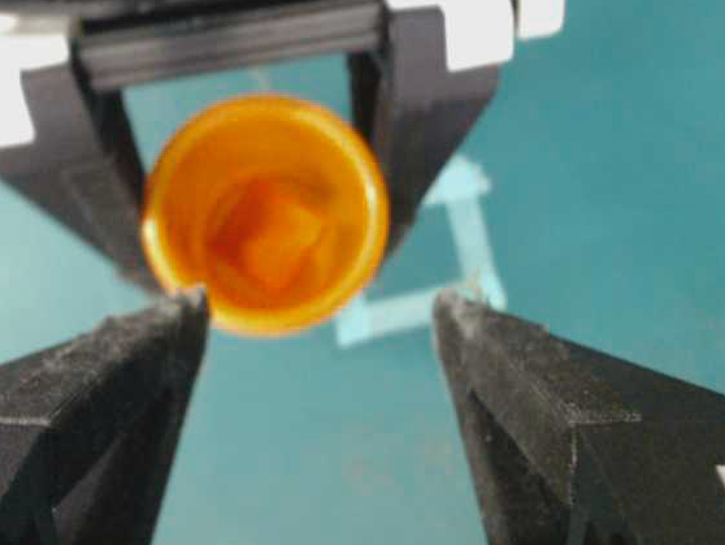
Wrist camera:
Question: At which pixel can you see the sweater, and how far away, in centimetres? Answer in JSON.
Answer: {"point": null, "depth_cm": null}

